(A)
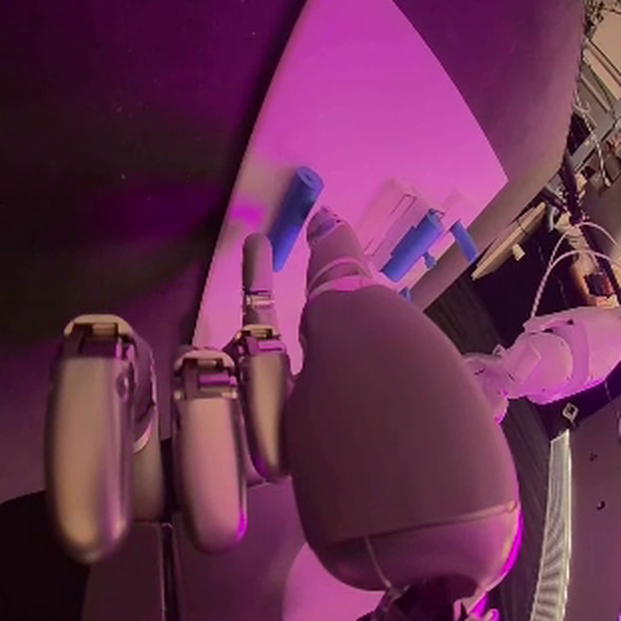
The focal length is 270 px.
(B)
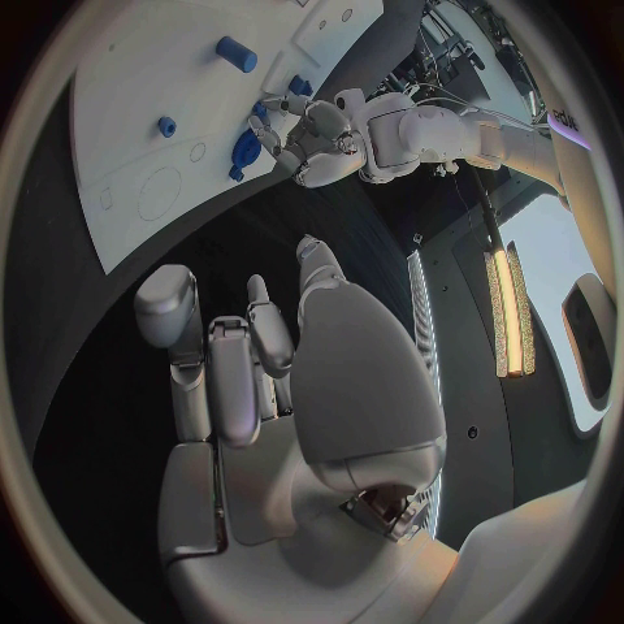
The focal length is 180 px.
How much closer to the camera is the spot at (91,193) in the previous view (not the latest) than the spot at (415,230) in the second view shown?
261.1cm
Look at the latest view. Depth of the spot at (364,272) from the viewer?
159.2cm
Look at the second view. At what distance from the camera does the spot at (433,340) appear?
192.4cm
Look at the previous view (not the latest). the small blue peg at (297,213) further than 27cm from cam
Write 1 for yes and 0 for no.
0
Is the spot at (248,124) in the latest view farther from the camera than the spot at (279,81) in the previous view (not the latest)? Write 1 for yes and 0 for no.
1
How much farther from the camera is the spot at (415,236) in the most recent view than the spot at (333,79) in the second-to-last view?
267.7cm
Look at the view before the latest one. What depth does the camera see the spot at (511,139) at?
23.1cm
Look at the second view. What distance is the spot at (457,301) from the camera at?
182.4cm
